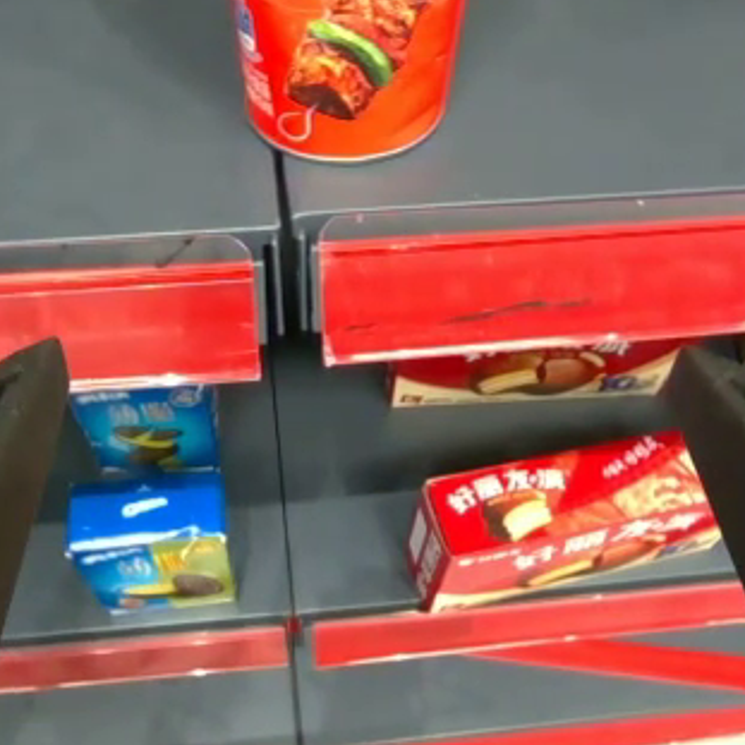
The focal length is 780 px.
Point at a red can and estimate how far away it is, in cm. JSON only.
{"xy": [346, 22], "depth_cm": 23.0}
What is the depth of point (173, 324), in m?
0.260
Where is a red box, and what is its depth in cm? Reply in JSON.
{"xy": [547, 521], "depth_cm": 52.7}
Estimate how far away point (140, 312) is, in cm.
25.5
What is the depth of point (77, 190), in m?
0.254
